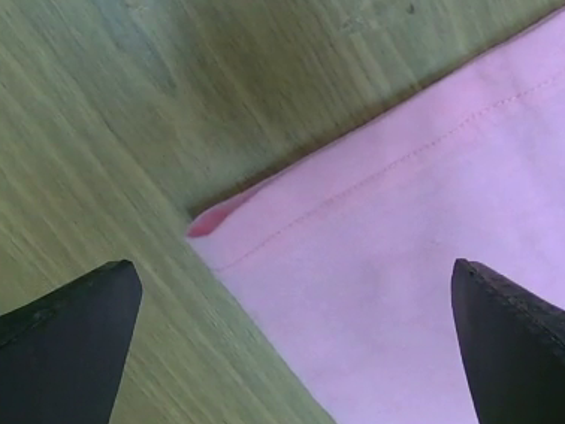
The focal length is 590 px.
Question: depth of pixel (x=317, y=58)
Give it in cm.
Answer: Estimated at 17.5 cm.

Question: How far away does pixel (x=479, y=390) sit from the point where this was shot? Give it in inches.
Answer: 5.1 in or so.

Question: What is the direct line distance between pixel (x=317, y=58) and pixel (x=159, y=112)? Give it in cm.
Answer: Roughly 5.1 cm.

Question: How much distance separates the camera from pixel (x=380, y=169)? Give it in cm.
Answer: 18.7 cm from the camera.

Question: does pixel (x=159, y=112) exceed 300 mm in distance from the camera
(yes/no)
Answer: No.

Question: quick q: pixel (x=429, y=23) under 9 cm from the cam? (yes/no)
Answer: No.

